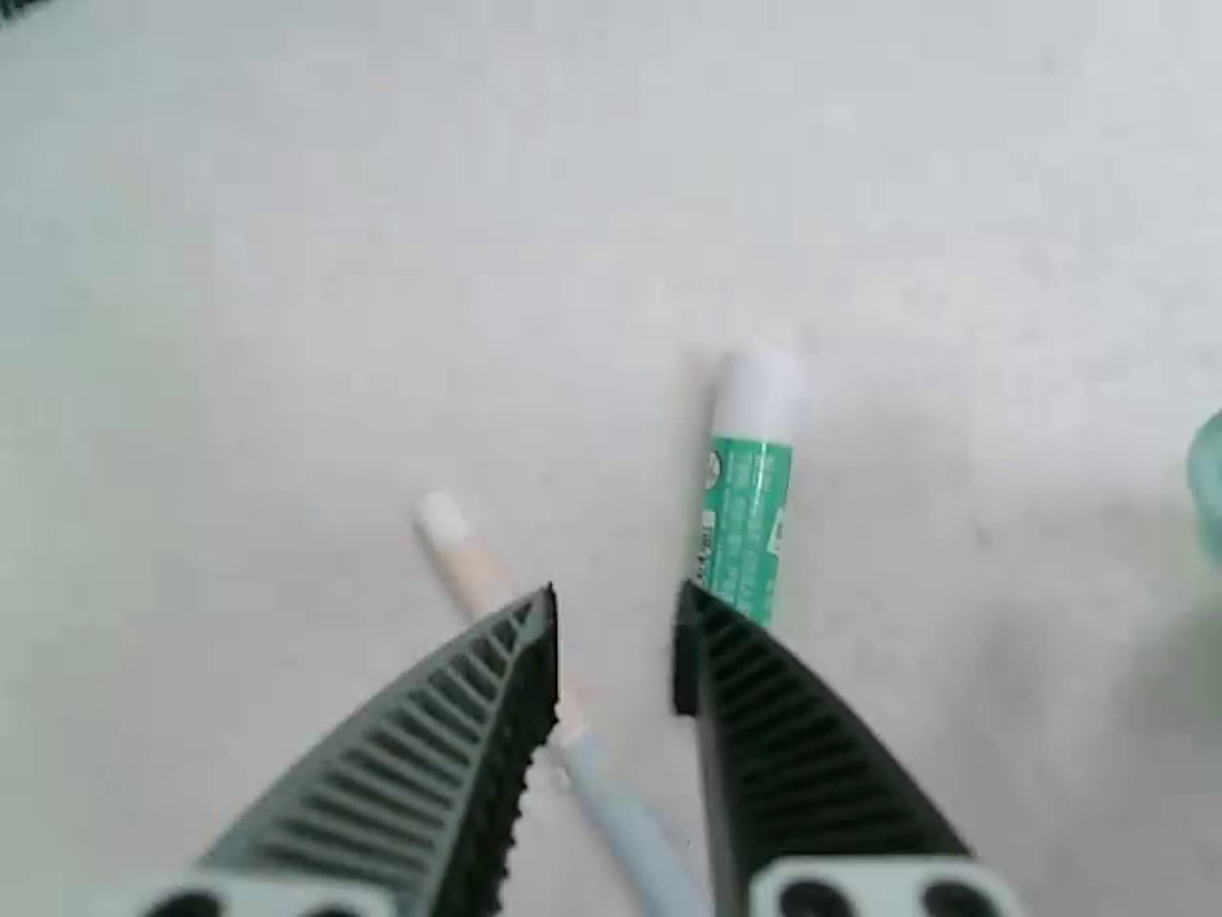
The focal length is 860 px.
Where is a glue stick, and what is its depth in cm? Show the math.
Location: (757, 415)
Endpoints: (705, 477), (788, 490)
Apparent size = sqrt((788 - 705)^2 + (490 - 477)^2) = 84 px
Physical size: about 1.9 cm
Distance = focal length * physical size / apparent size = 860 * 1.9 / 84 = 19.5 cm
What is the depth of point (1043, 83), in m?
0.192
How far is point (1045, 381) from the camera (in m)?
0.193
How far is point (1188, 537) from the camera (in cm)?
19.0
